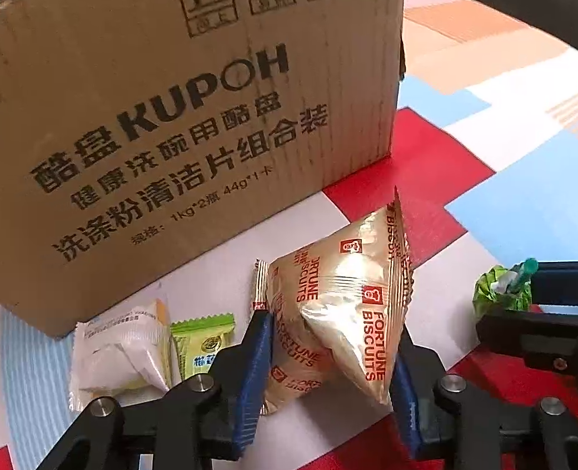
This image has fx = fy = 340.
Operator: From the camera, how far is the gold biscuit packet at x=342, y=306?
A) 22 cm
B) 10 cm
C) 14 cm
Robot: B)
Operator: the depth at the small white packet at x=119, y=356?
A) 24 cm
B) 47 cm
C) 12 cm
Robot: C)
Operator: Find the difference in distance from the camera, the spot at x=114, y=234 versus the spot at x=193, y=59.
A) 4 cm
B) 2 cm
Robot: A)
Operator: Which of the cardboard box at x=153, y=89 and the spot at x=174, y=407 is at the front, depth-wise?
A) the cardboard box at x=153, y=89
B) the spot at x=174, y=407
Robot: B)
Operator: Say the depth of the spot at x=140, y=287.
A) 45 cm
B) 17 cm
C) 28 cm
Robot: B)
